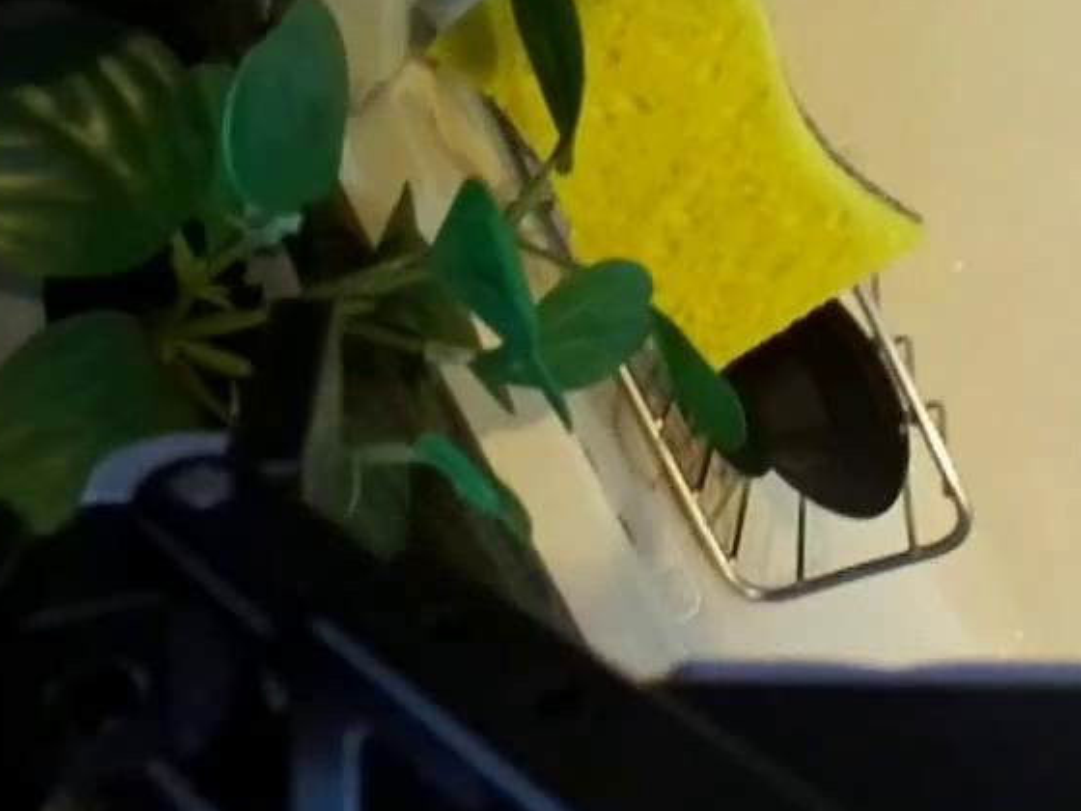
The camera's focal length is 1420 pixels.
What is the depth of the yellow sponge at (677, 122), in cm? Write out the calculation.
Real span: about 6.6 cm
Endpoints: (558, 204), (777, 55)
Span in the image = sqrt((777 - 558)^2 + (204 - 55)^2) = 265 px
Depth = focal length * real span / span in the image = 1420 * 6.6 / 265 = 35.4 cm
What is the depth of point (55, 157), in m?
0.243
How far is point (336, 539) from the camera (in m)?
0.107
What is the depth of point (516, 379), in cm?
28.5
